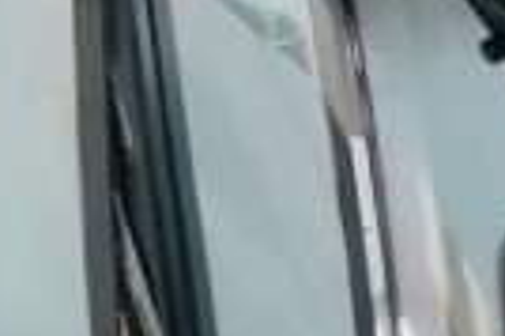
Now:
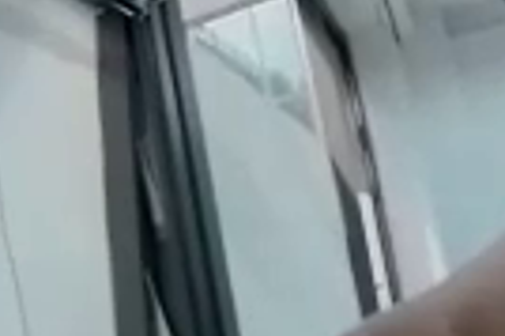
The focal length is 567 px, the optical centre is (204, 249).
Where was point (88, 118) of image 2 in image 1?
[62, 43]
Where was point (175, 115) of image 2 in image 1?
[147, 40]
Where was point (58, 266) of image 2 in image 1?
[25, 183]
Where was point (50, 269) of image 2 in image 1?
[18, 187]
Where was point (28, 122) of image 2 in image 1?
out of view
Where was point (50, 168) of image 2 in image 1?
[21, 89]
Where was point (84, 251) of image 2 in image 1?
[53, 171]
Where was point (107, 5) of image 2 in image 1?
out of view
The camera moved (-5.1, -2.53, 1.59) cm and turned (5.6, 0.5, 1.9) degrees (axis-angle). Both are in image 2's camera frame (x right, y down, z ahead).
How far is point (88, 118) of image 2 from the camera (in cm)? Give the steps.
In image 1: (62, 43)
Lens distortion: too large to triangulate
Depth ≈ 72.2 cm
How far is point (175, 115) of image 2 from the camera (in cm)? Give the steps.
In image 1: (147, 40)
Lens distortion: too large to triangulate
Depth ≈ 74.0 cm
